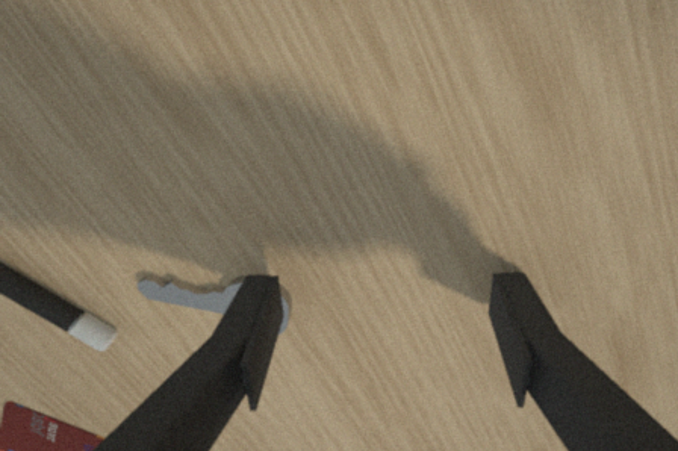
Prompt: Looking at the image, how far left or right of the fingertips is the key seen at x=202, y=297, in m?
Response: 0.058 m left or so.

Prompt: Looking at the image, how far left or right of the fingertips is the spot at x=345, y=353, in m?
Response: 0.013 m left or so.

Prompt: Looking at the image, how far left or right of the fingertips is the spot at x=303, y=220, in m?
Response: 0.023 m left or so.

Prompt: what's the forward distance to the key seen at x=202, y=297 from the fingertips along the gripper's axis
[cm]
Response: 0.9 cm along the approach axis.

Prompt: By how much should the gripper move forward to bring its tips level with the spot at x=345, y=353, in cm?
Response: That'd be 0.8 cm.

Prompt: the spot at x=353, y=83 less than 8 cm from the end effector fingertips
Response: yes

